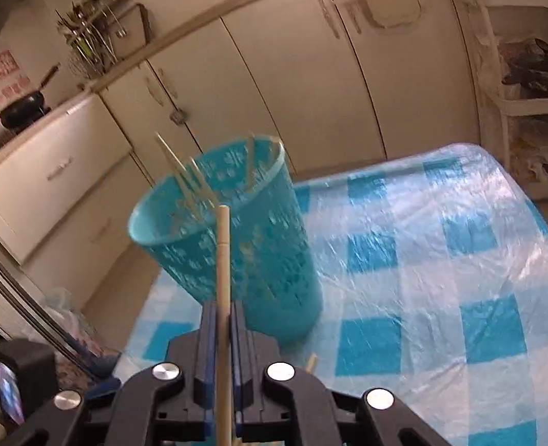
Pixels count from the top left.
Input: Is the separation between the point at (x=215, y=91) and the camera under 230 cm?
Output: yes
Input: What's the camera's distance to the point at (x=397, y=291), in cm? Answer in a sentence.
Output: That's 27.5 cm.
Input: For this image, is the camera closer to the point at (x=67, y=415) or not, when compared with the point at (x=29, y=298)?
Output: yes
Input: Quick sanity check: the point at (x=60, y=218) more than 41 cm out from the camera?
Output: yes
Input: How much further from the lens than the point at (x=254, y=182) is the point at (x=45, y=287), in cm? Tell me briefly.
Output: Estimated 65.8 cm.
